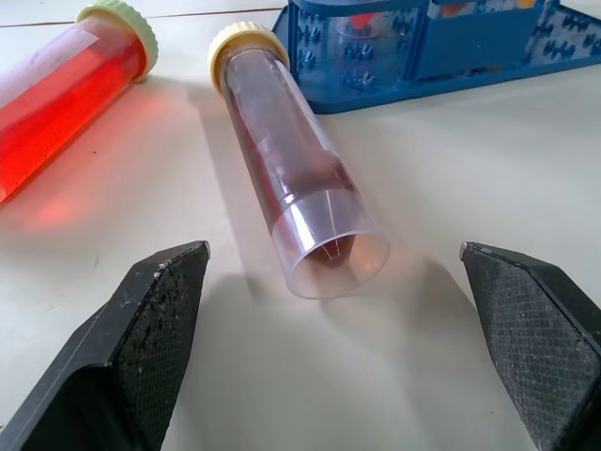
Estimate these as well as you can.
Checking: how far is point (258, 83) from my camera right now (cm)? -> Close to 13.2 cm.
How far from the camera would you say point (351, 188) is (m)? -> 0.100 m from the camera.
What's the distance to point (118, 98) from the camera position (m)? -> I'd say 0.176 m.
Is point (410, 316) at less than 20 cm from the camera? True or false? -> true
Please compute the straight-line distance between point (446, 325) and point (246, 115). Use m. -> About 0.091 m apart.
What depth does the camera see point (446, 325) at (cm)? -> Roughly 9.9 cm.
